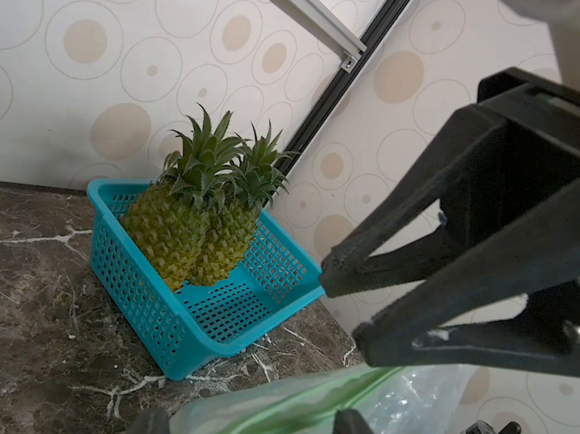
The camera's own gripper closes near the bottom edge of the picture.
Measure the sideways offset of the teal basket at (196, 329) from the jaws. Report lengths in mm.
Left 51 millimetres.
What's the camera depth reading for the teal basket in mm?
392 millimetres.
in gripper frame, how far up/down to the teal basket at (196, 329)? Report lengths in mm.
Down 192 millimetres.
